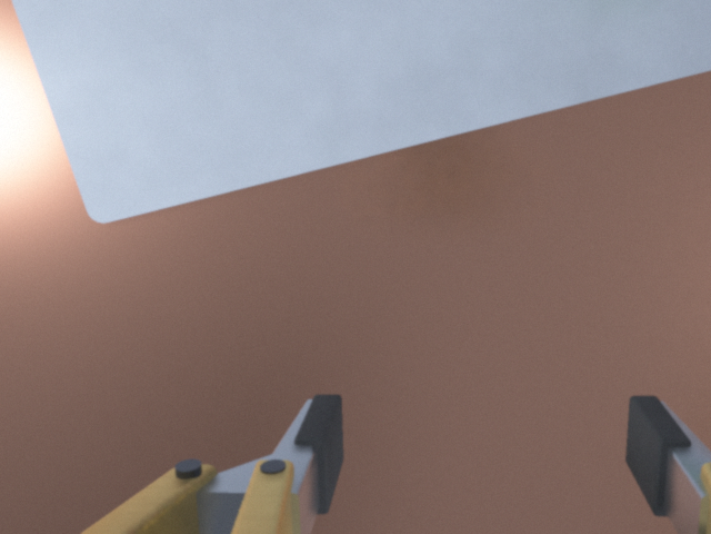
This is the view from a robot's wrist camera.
Prompt: What two moves in the plane at right angles to the fingers would put the TCP in line with point (508, 186)?
Response: right: 1.1 inches / up: 1.2 inches

Prompt: Robot, how far forward along the gripper's pointing direction is point (524, 241) from your fingertips?
Response: 10.0 inches

Prompt: Does the ray from the fingers go within 0.9 inches of point (524, 241)? Reply YES or NO.
Response: NO

Prompt: Determine the axial distance between the fingertips and point (508, 186).
Response: 10.0 inches

